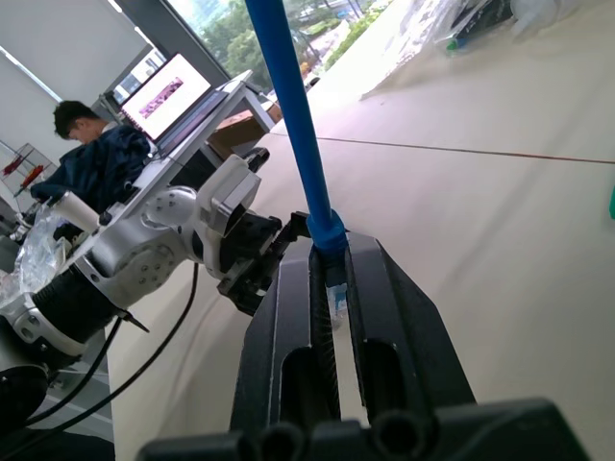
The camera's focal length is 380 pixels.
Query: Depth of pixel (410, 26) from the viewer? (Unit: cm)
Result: 53.6 cm.
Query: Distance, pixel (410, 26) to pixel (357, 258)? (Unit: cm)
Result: 56.3 cm.
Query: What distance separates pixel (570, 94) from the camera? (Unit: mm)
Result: 299 mm.
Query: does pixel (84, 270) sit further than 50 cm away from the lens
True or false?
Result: False.
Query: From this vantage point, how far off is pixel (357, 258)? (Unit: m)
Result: 0.081 m.
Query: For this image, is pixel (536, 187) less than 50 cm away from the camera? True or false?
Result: True.
